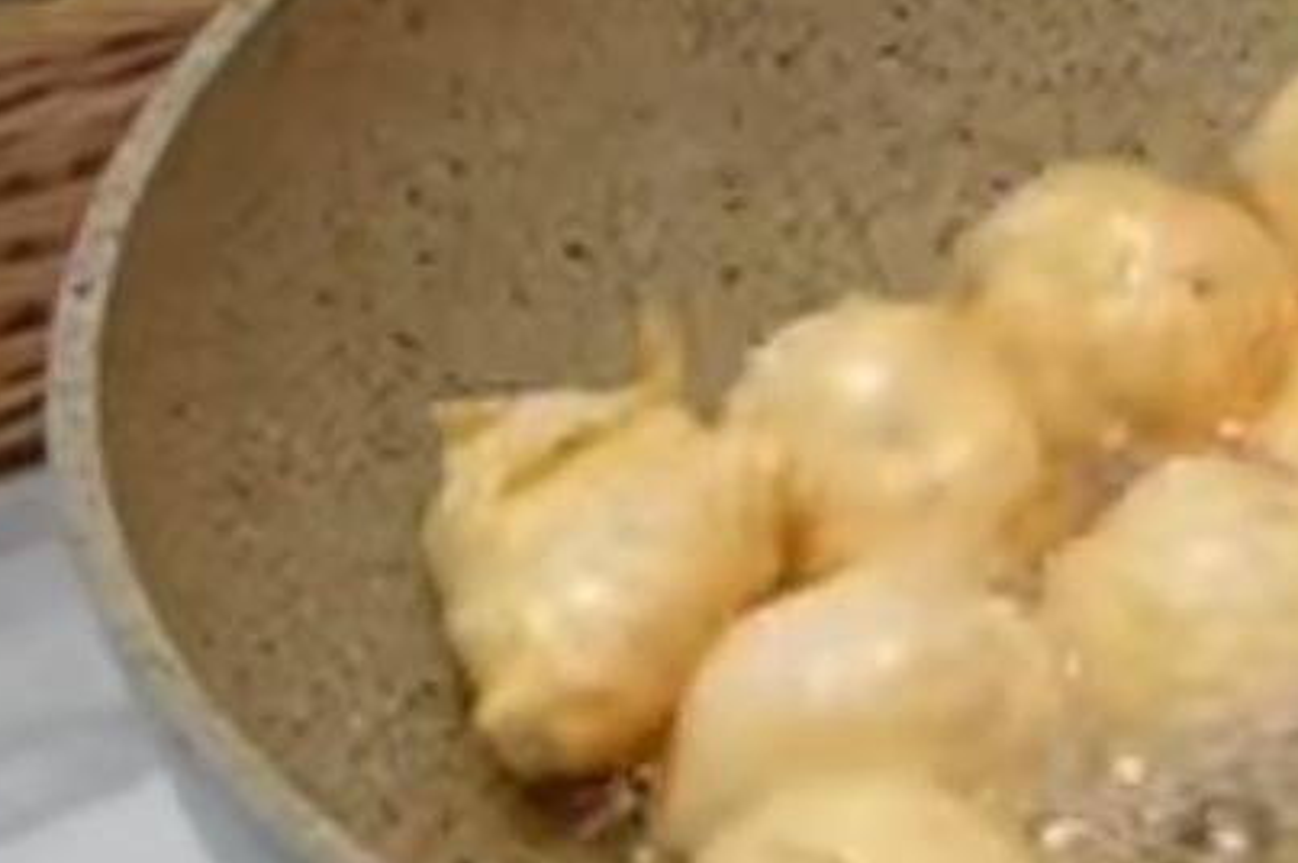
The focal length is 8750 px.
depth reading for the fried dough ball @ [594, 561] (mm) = 822
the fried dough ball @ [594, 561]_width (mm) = 31
